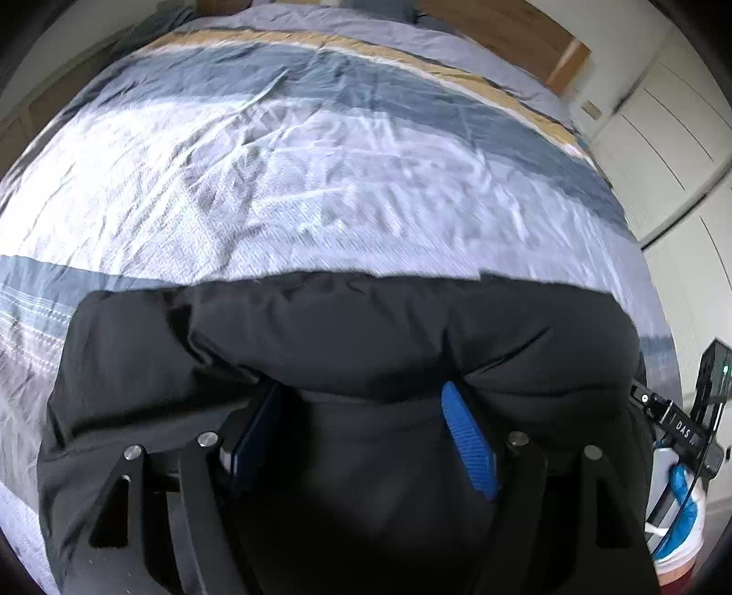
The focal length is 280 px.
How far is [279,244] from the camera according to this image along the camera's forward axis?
8.87 inches

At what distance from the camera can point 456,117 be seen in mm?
436

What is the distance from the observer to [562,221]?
0.379 metres

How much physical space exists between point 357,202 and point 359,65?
45.4 cm

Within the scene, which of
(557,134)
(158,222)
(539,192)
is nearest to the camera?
(158,222)

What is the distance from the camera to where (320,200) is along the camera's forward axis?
0.840ft

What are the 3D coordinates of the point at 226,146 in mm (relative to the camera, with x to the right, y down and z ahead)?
(-154, -180, 254)

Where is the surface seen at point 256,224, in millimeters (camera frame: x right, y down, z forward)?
(-92, -71, 226)

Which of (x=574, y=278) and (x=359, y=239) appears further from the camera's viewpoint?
(x=574, y=278)

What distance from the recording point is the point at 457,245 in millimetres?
281

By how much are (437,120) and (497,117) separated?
0.908 ft

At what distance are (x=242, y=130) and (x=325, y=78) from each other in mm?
234

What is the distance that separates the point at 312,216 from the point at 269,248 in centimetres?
5.3

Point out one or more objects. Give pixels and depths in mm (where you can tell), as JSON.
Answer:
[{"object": "black padded jacket", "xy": [357, 330]}, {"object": "pillows", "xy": [375, 6]}, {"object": "bed", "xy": [320, 182], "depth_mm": 265}]

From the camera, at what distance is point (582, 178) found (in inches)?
21.69

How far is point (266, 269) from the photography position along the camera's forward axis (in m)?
0.213

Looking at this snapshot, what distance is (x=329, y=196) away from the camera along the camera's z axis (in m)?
0.261

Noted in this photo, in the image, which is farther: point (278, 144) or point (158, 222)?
point (278, 144)
